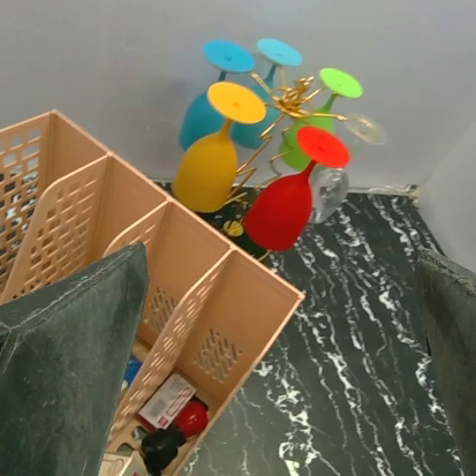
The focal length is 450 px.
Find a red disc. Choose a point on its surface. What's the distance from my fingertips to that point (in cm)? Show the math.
Where the fingertips would meet: pixel (278, 260), depth: about 14.9 cm
Red disc: pixel (319, 144), depth: about 55.9 cm
Forward = object depth - fingertip depth = 55.9 - 14.9 = 41.0 cm
Right of the fingertips: about 4.6 cm
Down from the fingertips: about -9.0 cm
Straight-line distance = sqrt(forward^2 + right^2 + down^2) = sqrt(41.0^2 + 4.6^2 + (-9.0)^2) = 42.2 cm
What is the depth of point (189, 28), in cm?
69.2
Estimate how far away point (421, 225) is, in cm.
107.6
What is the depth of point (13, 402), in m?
0.076
